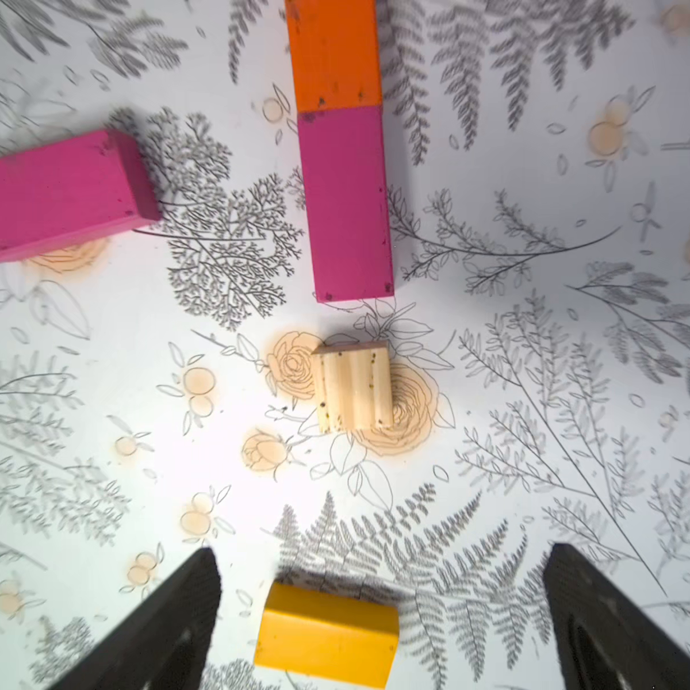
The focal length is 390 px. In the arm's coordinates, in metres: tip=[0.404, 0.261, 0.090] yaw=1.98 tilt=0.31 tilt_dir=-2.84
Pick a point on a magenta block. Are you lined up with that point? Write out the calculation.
Magenta block: pixel (338, 135)
Going straight down, the gripper lands at: (376, 446)
Error right in the image ~ -0.013 m
Error up in the image ~ 0.110 m
Image right, in the arm's axes = (cos(yaw), sin(yaw)) = (cos(1.98), sin(1.98)) = (-0.398, 0.917)
Image up, in the arm's axes = (-sin(yaw), cos(yaw)) = (-0.917, -0.398)
Move = error right * image right + error up * image up = -0.013 * (-0.398, 0.917) + 0.110 * (-0.917, -0.398) = (-0.096, -0.056) m
New position = tip + move = (0.404, 0.261) + (-0.096, -0.056) = (0.308, 0.205) m
Length of the move = sqrt((-0.096)**2 + (-0.056)**2) = 0.111 m
Lined up (within 0.02 m)? 0.111 >= 0.02, so no
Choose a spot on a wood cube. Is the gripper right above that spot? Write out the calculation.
Wood cube: pixel (353, 401)
Going straight down, the gripper lands at: (376, 446)
Error right in the image ~ -0.009 m
Error up in the image ~ 0.022 m
Image right, in the arm's axes = (cos(yaw), sin(yaw)) = (cos(1.98), sin(1.98)) = (-0.398, 0.917)
Image up, in the arm's axes = (-sin(yaw), cos(yaw)) = (-0.917, -0.398)
Move = error right * image right + error up * image up = -0.009 * (-0.398, 0.917) + 0.022 * (-0.917, -0.398) = (-0.017, -0.017) m
New position = tip + move = (0.404, 0.261) + (-0.017, -0.017) = (0.387, 0.244) m
Length of the move = sqrt((-0.017)**2 + (-0.017)**2) = 0.024 m
Lined up (within 0.02 m)? 0.024 >= 0.02, so no
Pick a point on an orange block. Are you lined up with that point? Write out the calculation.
Orange block: pixel (334, 27)
Going straight down, the gripper lands at: (376, 446)
Error right in the image ~ -0.014 m
Error up in the image ~ 0.140 m
Image right, in the arm's axes = (cos(yaw), sin(yaw)) = (cos(1.98), sin(1.98)) = (-0.398, 0.917)
Image up, in the arm's axes = (-sin(yaw), cos(yaw)) = (-0.917, -0.398)
Move = error right * image right + error up * image up = -0.014 * (-0.398, 0.917) + 0.140 * (-0.917, -0.398) = (-0.123, -0.069) m
New position = tip + move = (0.404, 0.261) + (-0.123, -0.069) = (0.281, 0.192) m
Length of the move = sqrt((-0.123)**2 + (-0.069)**2) = 0.141 m
Lined up (within 0.02 m)? 0.141 >= 0.02, so no
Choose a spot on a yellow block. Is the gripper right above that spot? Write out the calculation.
Yellow block: pixel (326, 636)
Going straight down, the gripper lands at: (376, 446)
Error right in the image ~ -0.022 m
Error up in the image ~ -0.076 m
Image right, in the arm's axes = (cos(yaw), sin(yaw)) = (cos(1.98), sin(1.98)) = (-0.398, 0.917)
Image up, in the arm's axes = (-sin(yaw), cos(yaw)) = (-0.917, -0.398)
Move = error right * image right + error up * image up = -0.022 * (-0.398, 0.917) + (-0.076) * (-0.917, -0.398) = (0.078, 0.010) m
New position = tip + move = (0.404, 0.261) + (0.078, 0.010) = (0.482, 0.271) m
Length of the move = sqrt(0.078**2 + 0.010**2) = 0.079 m
Lined up (within 0.02 m)? 0.079 >= 0.02, so no
